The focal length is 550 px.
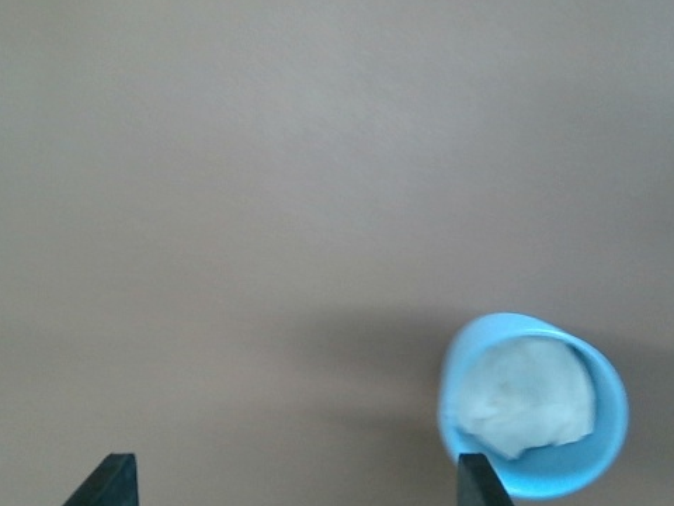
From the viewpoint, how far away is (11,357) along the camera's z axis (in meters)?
0.388

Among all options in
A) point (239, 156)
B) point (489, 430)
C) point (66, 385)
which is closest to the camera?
point (489, 430)

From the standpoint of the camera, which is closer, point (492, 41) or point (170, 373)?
point (492, 41)

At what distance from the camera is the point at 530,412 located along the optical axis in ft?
0.987

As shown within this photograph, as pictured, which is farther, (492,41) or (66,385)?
(66,385)

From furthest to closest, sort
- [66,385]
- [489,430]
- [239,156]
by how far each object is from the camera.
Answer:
1. [66,385]
2. [239,156]
3. [489,430]

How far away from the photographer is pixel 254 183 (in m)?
0.353

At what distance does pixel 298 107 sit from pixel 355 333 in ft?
0.488

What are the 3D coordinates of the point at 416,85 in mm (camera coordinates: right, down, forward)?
(48, -103, 334)

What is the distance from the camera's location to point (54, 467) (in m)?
0.390

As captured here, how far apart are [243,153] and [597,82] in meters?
0.219

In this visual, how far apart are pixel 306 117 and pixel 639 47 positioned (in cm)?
19.9

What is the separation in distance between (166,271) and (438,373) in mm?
192

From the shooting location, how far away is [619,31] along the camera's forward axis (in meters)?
0.315

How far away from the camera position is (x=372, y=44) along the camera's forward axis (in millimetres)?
336

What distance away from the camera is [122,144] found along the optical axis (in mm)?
364

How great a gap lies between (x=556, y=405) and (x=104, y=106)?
0.338m

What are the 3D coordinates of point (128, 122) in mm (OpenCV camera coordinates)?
(-139, -87, 362)

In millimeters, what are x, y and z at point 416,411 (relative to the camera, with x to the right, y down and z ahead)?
(51, 102, 349)

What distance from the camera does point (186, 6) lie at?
35.0 centimetres

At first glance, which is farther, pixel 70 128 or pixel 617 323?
pixel 70 128

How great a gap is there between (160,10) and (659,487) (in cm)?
43.5

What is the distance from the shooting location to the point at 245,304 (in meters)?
0.360
